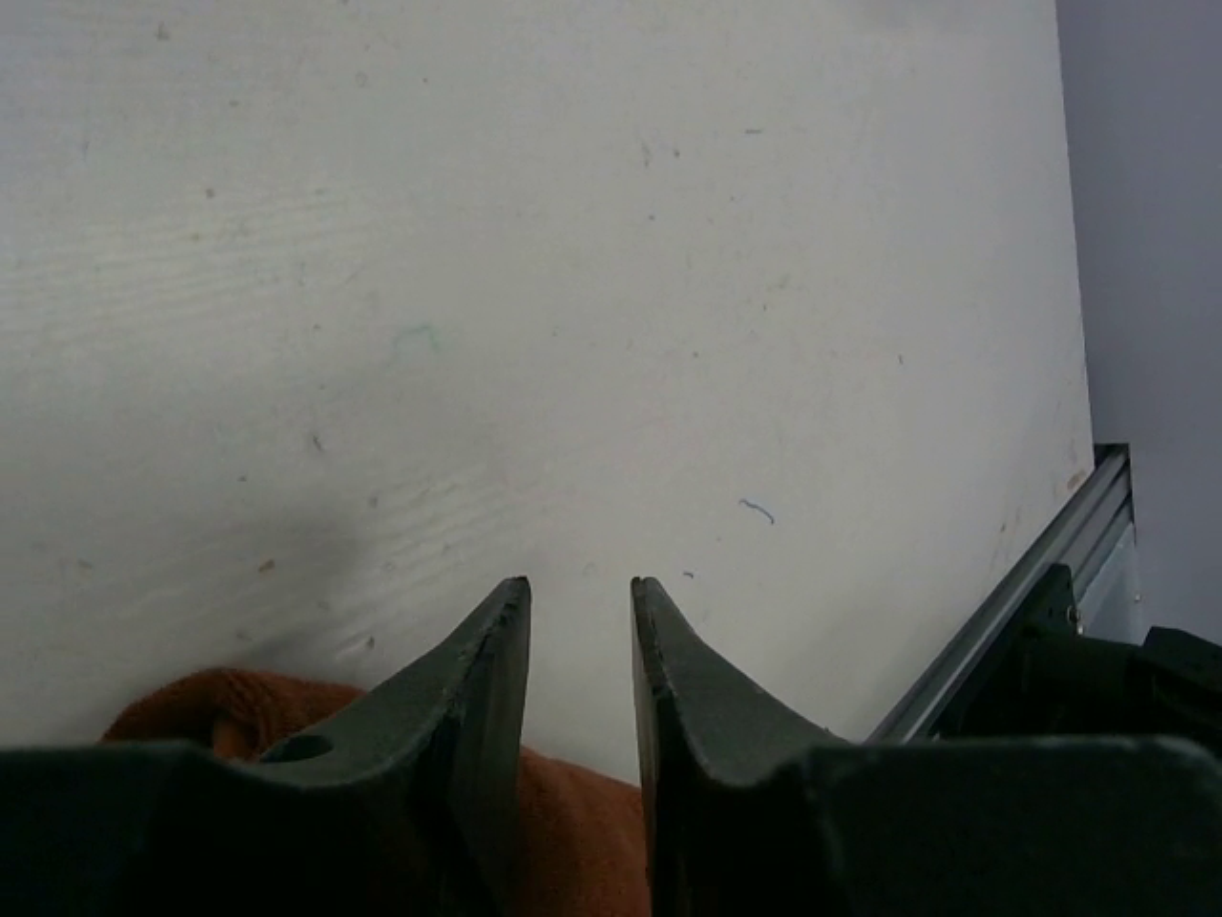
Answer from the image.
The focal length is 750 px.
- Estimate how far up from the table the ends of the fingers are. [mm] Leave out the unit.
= 59
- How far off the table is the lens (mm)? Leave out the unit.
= 172
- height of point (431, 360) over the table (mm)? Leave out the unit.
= 0
